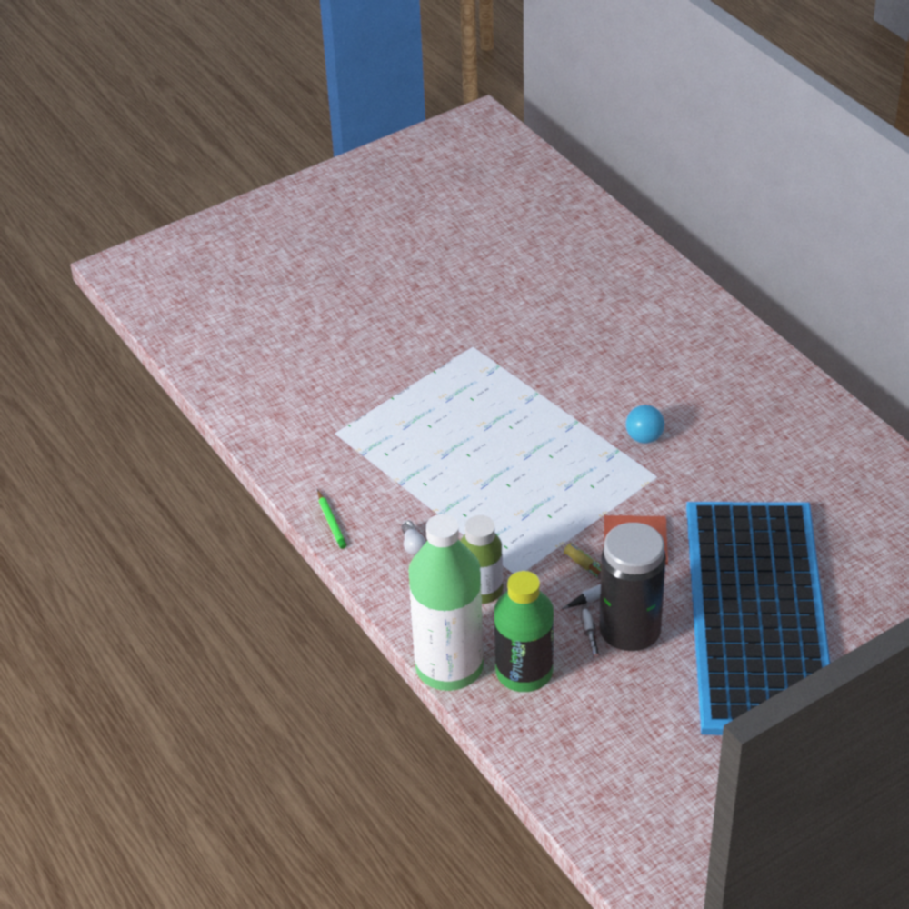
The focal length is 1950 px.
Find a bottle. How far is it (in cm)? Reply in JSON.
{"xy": [446, 608], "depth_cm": 183.7}
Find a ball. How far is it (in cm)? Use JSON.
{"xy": [644, 424], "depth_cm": 213.2}
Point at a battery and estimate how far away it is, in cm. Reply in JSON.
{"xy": [583, 560], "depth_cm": 202.3}
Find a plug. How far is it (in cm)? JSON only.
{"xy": [589, 630], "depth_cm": 196.0}
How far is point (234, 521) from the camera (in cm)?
317.4
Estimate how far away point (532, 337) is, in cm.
229.4
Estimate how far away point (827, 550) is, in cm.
204.0
